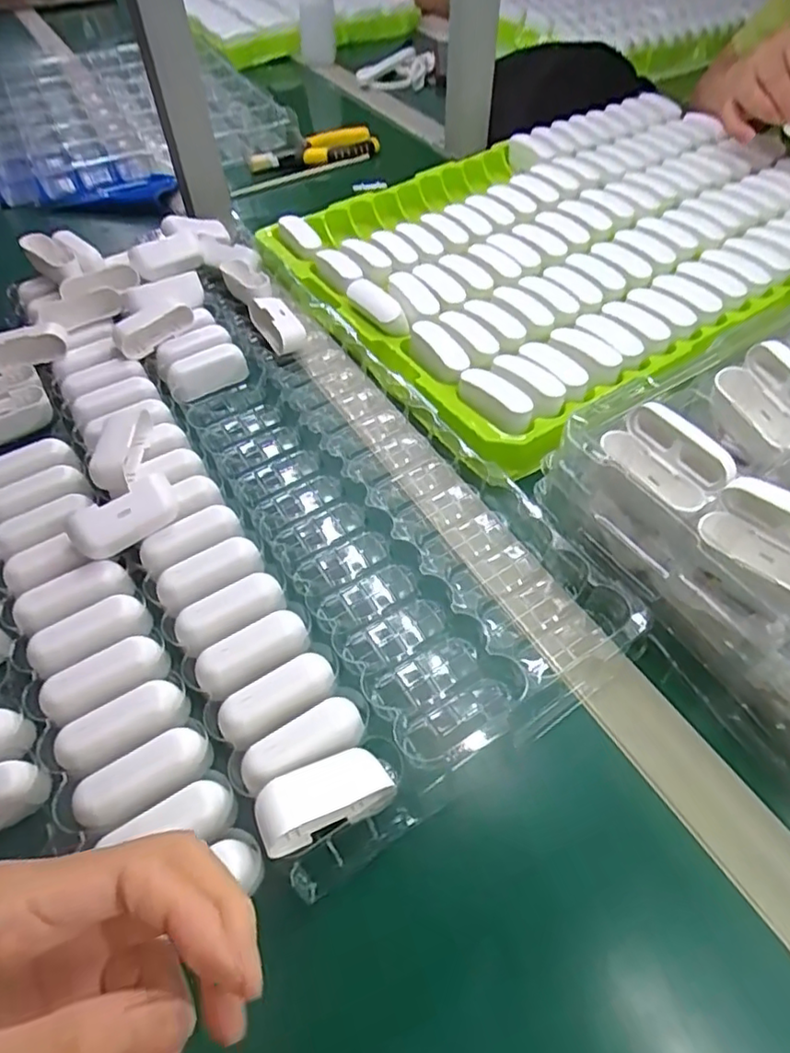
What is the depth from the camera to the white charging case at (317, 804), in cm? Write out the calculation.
Edge pixels: (258, 830), (382, 766)
True size across the line of sight ~ 6.5 cm
Size in pixels = sqrt((382 - 258)**2 + (830 - 766)**2) = 140 px
Focal length ~ 600 px
Distance = focal length * true size / size in pixels = 600 * 6.5 / 140 = 27.9 cm
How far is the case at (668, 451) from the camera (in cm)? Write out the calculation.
Edge pixels: (626, 420), (717, 493)
True size across the line of sight ~ 6.5 cm
Size in pixels = sqrt((717 - 626)**2 + (493 - 420)**2) = 117 px
Distance = focal length * true size / size in pixels = 600 * 6.5 / 117 = 33.3 cm
